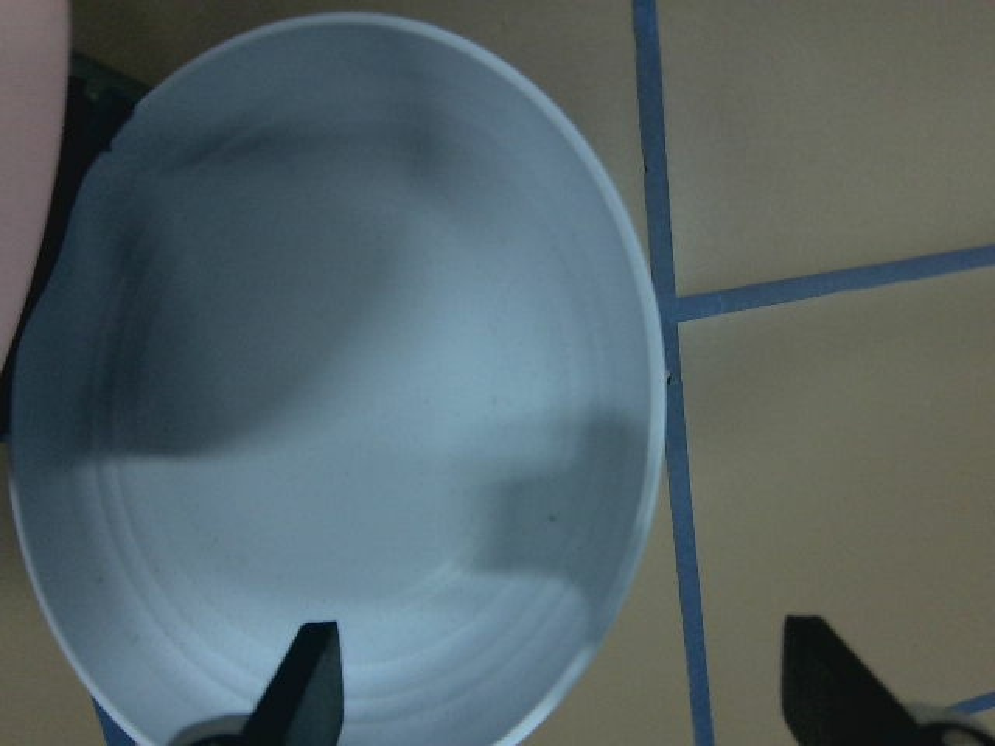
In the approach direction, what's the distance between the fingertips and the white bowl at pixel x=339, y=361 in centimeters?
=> around 6.1 centimetres
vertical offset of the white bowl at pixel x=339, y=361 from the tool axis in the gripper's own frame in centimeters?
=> 5.5 centimetres up
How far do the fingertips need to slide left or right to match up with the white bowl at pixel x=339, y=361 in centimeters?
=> 6.1 centimetres left
